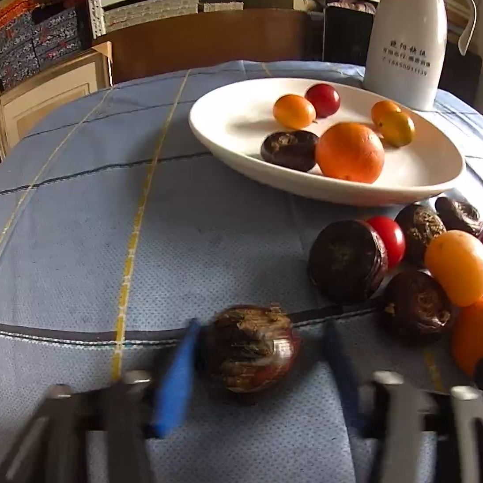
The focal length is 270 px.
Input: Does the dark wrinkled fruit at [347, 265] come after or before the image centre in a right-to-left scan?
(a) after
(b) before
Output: b
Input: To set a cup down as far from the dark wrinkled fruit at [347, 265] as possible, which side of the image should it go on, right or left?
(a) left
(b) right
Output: a
